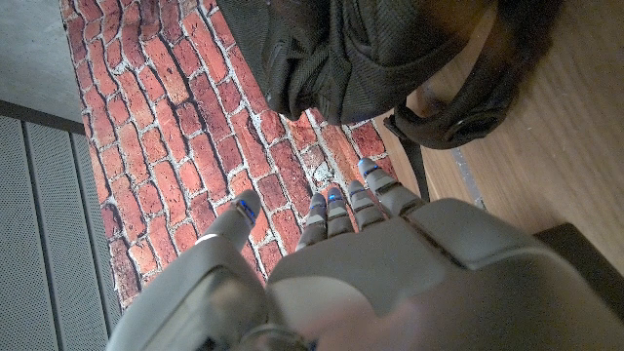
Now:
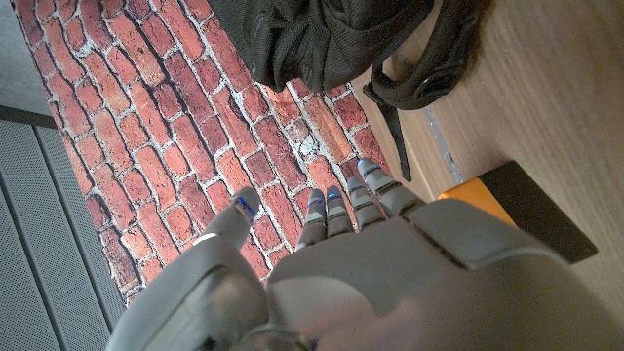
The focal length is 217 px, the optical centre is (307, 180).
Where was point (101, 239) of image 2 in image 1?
[110, 249]
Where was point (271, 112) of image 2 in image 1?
[287, 136]
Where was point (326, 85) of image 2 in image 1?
[344, 120]
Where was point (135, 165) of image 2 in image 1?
[151, 178]
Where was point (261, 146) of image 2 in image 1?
[275, 169]
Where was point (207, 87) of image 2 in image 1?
[227, 107]
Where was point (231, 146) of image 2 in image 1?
[245, 167]
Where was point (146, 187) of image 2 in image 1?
[159, 201]
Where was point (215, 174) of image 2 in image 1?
[227, 193]
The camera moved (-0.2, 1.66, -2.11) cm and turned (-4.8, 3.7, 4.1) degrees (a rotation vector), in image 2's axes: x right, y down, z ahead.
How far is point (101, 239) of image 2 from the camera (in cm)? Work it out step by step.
Match in image 1: (110, 249)
Lens distortion: small
Without the rotation = (110, 249) rotated by (4.8, -3.7, -4.1) degrees = (94, 248)
Parallax in y = 248 - 239 = 9 px, too small to triangulate
Depth ≈ 63.0 cm
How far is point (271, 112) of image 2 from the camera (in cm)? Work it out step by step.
Match in image 1: (287, 136)
Lens distortion: small
Without the rotation = (287, 136) rotated by (4.8, -3.7, -4.1) degrees = (268, 118)
Parallax in y = 118 - 112 = 6 px, too small to triangulate
Depth ≈ 58.0 cm
